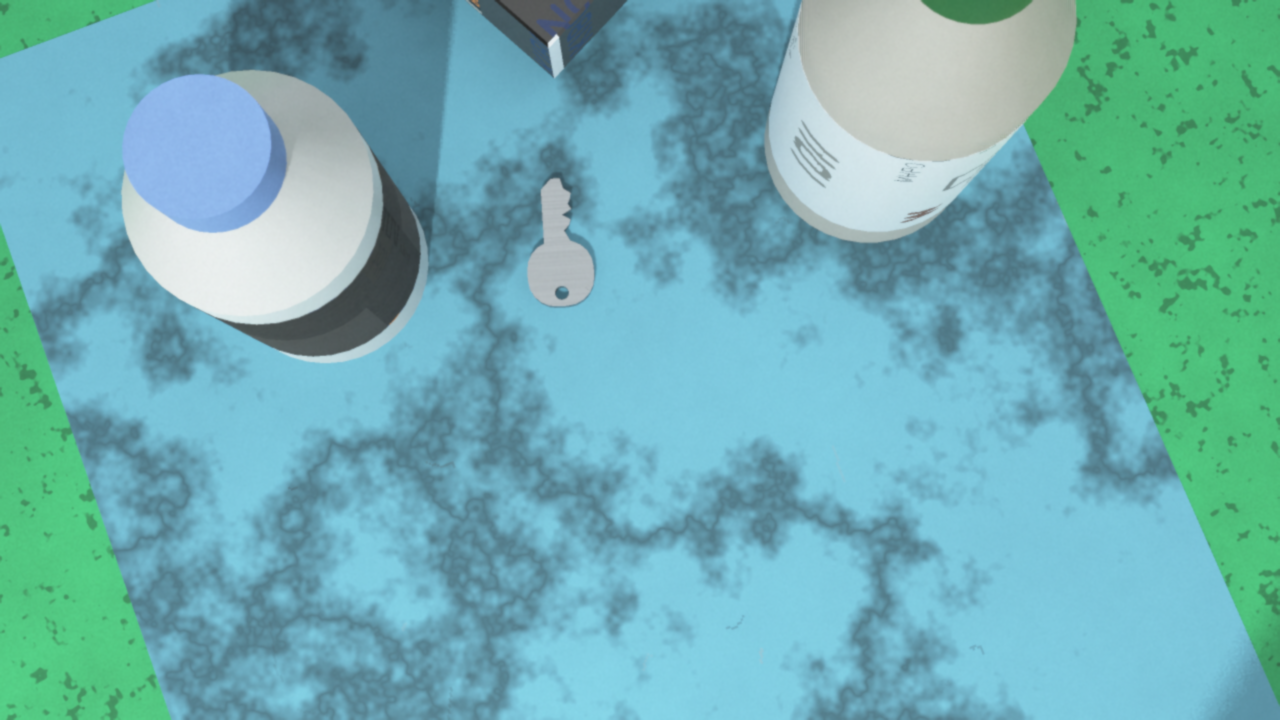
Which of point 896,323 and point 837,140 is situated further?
point 896,323

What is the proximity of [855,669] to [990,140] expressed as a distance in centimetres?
15.8

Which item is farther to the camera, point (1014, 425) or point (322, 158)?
point (1014, 425)

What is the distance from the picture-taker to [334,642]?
0.398 metres

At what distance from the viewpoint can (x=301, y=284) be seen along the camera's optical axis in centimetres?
32.0

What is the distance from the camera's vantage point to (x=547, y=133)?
0.416 meters

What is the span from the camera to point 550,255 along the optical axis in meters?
0.408

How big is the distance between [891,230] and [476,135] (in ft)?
0.401

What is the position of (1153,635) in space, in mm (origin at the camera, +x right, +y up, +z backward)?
(143, -77, -398)

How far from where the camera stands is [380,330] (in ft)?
1.282

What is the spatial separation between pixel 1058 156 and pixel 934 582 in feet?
0.421

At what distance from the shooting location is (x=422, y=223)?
413mm

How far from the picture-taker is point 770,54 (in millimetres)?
419

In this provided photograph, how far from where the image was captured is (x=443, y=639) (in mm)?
398

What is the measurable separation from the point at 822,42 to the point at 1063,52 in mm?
52

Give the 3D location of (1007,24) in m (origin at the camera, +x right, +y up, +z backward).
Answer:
(0.073, 0.067, -0.286)
